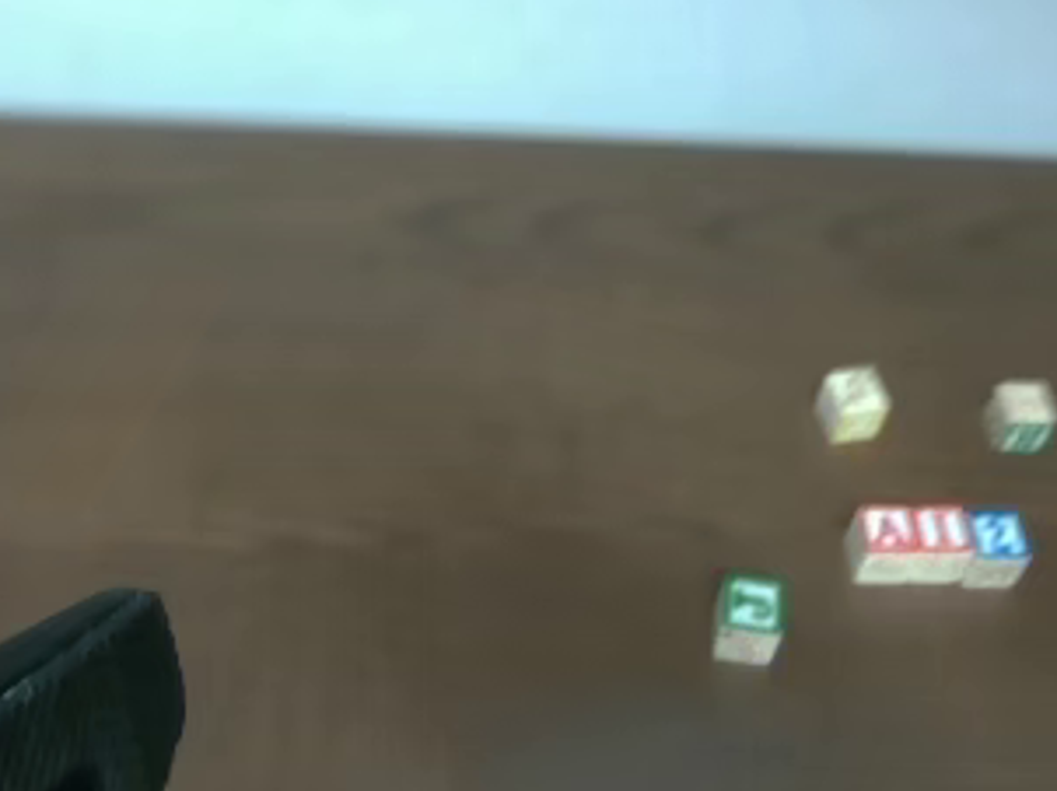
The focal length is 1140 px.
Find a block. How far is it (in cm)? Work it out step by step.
Position in the image: (747, 607)
Endpoints: (750, 575), (750, 663)
Size in pixels = 663 - 575 = 88 px
Actual size ~ 4.2 cm
Depth = focal length * actual size / size in pixels = 1140 * 4.2 / 88 = 54.4 cm
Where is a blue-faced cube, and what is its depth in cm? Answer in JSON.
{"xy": [1020, 407], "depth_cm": 68.4}
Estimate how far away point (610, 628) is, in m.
0.574
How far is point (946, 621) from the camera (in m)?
0.604
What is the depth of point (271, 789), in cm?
49.7
